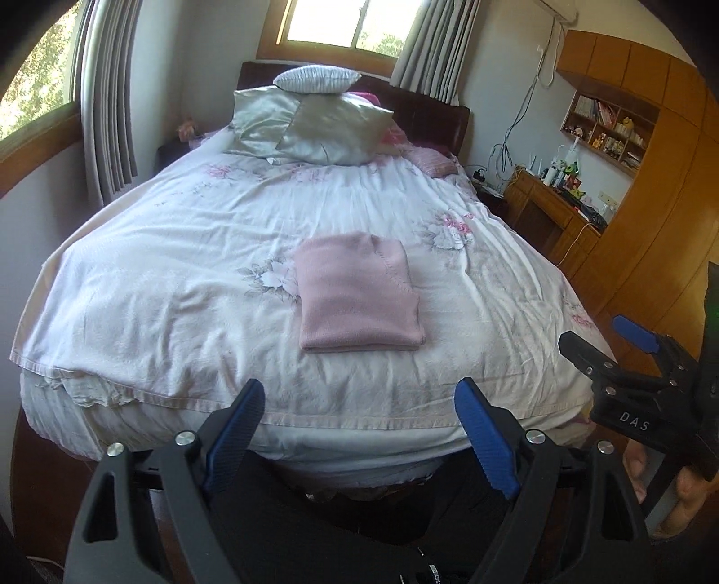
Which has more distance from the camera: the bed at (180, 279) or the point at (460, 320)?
point at (460, 320)
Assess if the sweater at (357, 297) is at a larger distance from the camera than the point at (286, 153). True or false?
false
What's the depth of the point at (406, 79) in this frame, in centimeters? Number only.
149.6
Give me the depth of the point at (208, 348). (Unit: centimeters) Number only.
38.5
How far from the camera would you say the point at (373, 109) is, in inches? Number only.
42.9
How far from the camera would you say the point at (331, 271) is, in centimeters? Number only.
50.6
